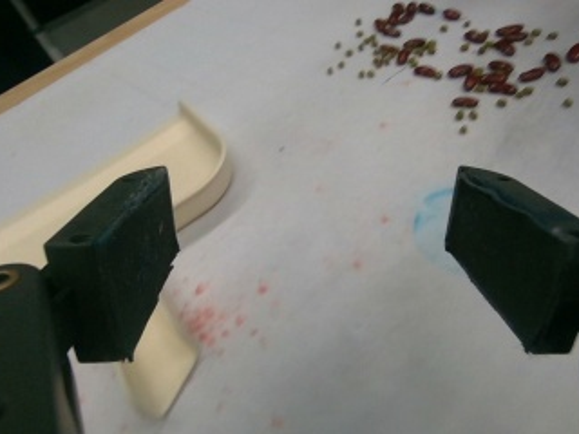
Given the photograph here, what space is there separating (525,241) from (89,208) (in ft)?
0.289

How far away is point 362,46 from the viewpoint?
296mm

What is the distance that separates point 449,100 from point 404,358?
16.1cm

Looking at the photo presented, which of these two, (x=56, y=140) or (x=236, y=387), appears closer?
(x=236, y=387)

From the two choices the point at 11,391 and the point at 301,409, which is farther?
the point at 301,409

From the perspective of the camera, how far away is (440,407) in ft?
0.457

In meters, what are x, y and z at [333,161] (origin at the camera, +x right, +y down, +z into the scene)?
(0.026, -0.032, 0.228)

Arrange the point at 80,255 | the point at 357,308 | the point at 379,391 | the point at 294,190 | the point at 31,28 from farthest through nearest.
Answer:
the point at 31,28, the point at 294,190, the point at 357,308, the point at 379,391, the point at 80,255

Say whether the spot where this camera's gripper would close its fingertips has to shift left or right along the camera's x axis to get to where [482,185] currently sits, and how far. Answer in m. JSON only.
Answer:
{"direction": "right", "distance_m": 0.033}

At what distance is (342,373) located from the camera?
154 millimetres

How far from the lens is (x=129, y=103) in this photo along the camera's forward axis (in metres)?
0.321

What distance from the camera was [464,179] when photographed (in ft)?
0.266

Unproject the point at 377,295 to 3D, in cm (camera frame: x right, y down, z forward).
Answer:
(3.8, 3.4, 17.1)

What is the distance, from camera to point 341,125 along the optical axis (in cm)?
24.6

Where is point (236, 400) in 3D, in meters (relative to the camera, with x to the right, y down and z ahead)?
(-0.021, 0.073, 0.156)

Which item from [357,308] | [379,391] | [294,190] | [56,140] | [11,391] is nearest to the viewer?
[11,391]

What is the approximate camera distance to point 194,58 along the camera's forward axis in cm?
34.5

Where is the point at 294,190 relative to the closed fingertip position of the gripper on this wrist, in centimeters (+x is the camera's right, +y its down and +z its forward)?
(-0.3, -1.0, 11.3)

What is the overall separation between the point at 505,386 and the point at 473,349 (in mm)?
16

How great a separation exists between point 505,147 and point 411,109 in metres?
0.060

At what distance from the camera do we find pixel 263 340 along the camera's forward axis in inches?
6.68

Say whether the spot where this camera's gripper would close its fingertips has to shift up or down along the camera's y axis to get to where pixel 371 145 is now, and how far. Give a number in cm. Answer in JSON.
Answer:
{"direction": "up", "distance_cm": 3.7}

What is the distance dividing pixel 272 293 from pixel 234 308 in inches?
0.74

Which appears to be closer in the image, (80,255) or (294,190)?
(80,255)

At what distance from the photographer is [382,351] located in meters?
0.156

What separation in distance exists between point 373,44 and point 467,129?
11.5cm

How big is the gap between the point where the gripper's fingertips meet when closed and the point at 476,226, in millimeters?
45
